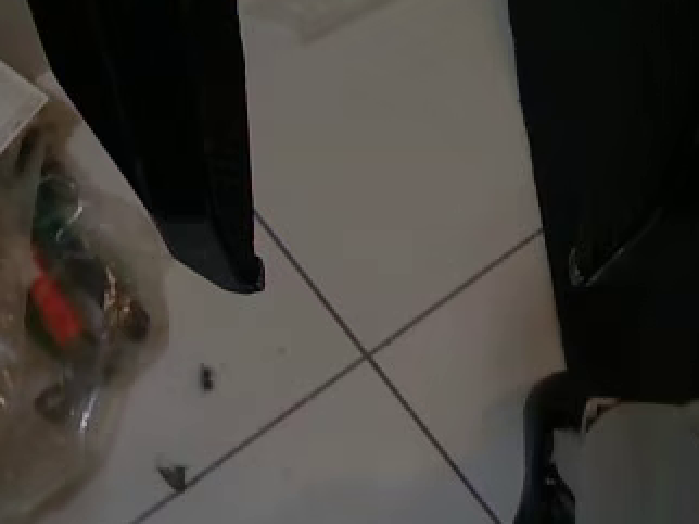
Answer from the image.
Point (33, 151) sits 56.9 centimeters from the camera.
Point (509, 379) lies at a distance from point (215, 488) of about 21.6 centimeters.
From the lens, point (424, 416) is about 59.0 centimeters away.
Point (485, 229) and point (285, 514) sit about 24.8 centimeters from each other.
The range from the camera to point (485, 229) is 63.5 centimeters.
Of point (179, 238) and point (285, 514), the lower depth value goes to point (179, 238).
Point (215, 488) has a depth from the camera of 55.5 centimeters.
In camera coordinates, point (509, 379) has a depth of 60.2 centimeters.
